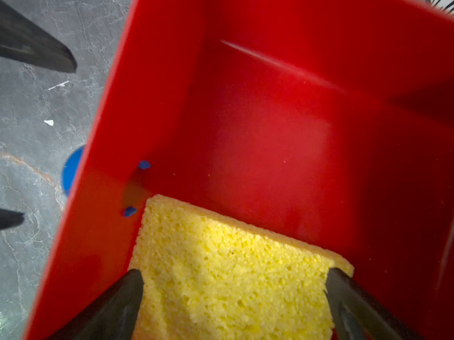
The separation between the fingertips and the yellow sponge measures 1.9cm.
